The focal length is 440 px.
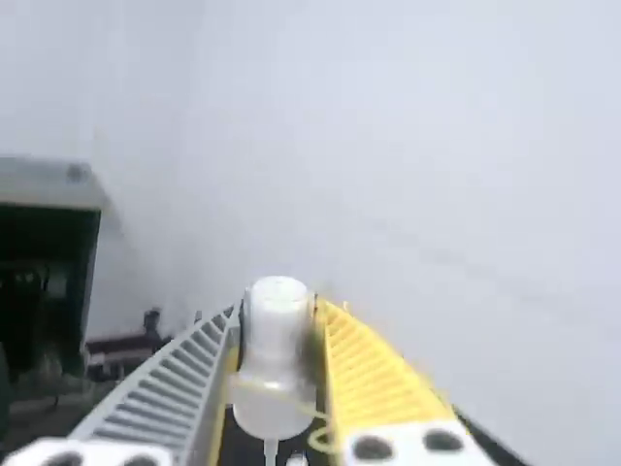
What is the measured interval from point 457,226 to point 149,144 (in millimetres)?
1301

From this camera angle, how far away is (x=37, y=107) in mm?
1655

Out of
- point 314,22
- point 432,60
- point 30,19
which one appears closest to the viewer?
point 432,60

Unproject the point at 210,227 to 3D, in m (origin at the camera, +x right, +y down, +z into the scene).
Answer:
(-0.303, 0.000, 1.504)

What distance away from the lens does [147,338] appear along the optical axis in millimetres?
1901

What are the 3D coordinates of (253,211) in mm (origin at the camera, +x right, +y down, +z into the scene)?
(-132, -49, 1291)

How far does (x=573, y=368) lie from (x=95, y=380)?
168.1 cm

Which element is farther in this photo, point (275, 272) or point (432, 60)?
point (275, 272)

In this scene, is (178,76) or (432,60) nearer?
(432,60)

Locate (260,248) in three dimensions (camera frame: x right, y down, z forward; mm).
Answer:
(-110, 58, 1266)

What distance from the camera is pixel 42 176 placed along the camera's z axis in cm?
168.9

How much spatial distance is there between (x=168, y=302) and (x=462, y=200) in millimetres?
1377

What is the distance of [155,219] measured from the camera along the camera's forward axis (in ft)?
5.887

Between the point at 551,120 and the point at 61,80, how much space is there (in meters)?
1.652

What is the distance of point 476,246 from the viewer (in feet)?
2.458

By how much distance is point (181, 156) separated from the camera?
5.495ft

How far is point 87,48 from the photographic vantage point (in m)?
1.636

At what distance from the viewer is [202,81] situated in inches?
60.40

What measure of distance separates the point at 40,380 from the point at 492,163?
1.773m

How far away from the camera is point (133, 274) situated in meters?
1.848

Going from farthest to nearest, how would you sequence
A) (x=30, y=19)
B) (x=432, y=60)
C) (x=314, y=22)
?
1. (x=30, y=19)
2. (x=314, y=22)
3. (x=432, y=60)

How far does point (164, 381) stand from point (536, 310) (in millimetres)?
709
